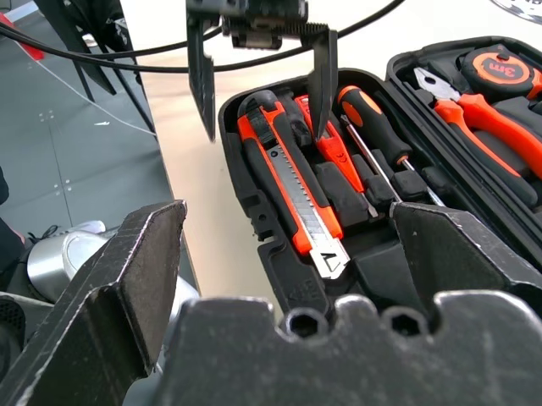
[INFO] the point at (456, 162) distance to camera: 0.222 metres
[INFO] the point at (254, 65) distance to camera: 0.328 metres
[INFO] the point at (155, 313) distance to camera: 0.073 metres
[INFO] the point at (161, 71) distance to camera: 0.335 metres
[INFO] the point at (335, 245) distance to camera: 0.197 metres
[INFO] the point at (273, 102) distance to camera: 0.255 metres
